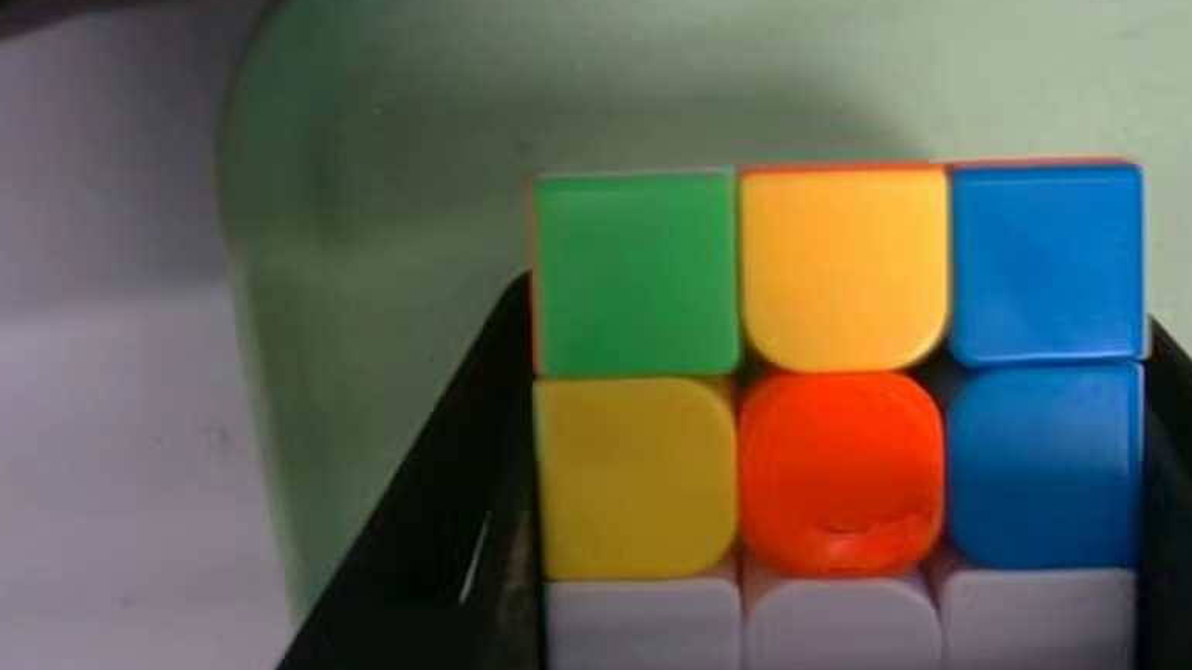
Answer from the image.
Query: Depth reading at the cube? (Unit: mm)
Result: Approx. 88 millimetres.
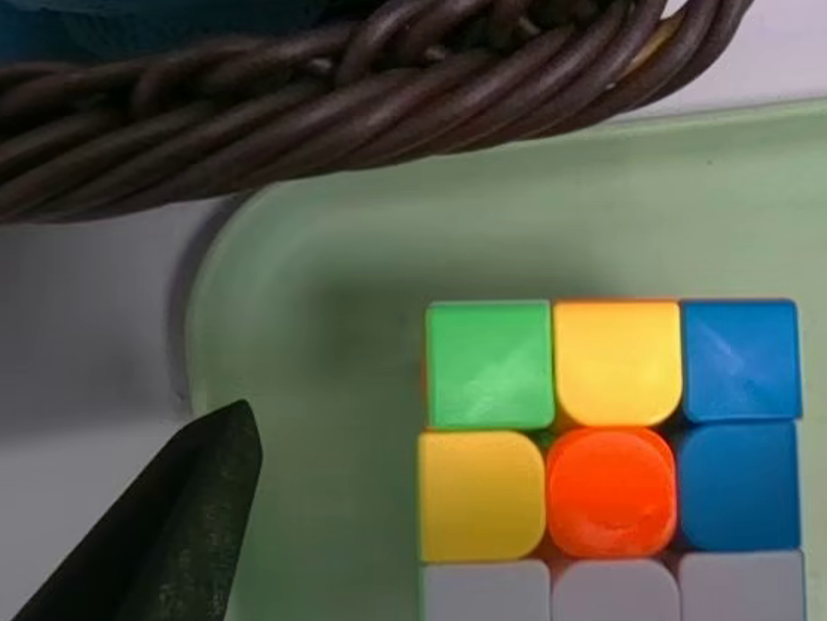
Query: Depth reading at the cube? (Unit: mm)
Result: Approx. 139 millimetres.
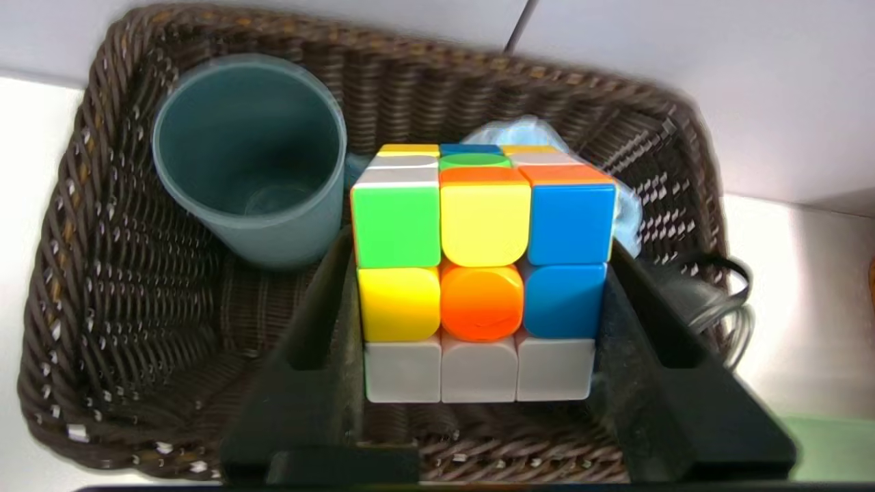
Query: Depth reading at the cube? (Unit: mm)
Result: Approx. 93 millimetres.
